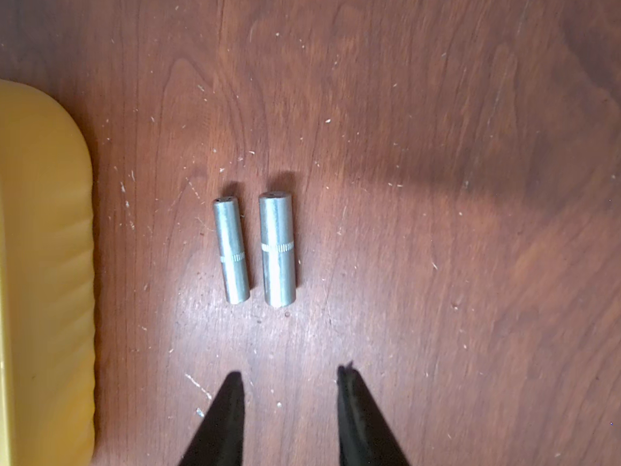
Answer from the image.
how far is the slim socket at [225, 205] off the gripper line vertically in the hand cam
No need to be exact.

Up 1 centimetre.

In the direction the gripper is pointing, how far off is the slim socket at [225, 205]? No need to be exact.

8 centimetres.

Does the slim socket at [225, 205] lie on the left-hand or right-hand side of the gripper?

Left.

